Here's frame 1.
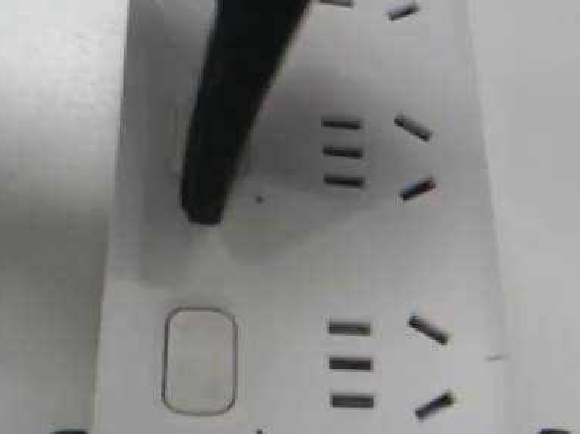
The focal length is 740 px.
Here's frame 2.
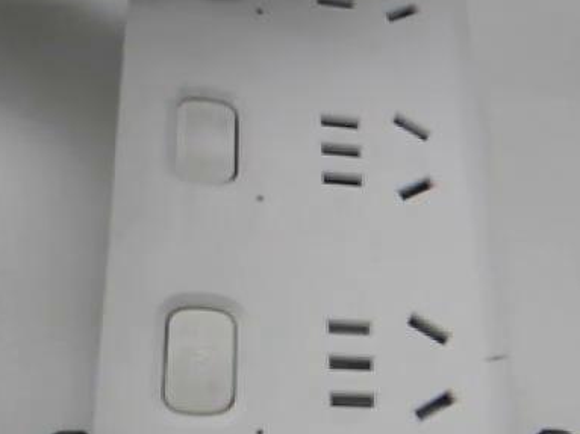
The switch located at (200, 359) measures one centimetre across.
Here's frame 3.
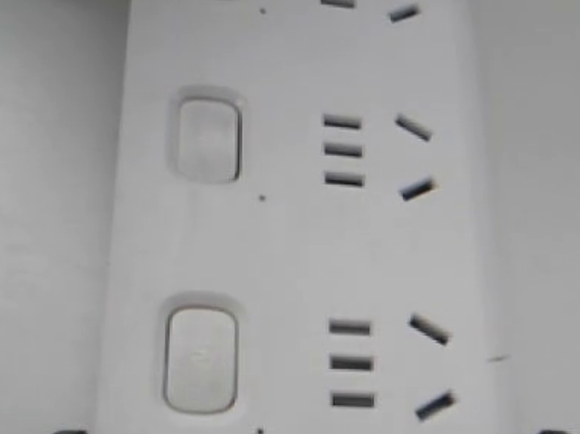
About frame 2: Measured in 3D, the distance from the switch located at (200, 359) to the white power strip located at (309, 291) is two centimetres.
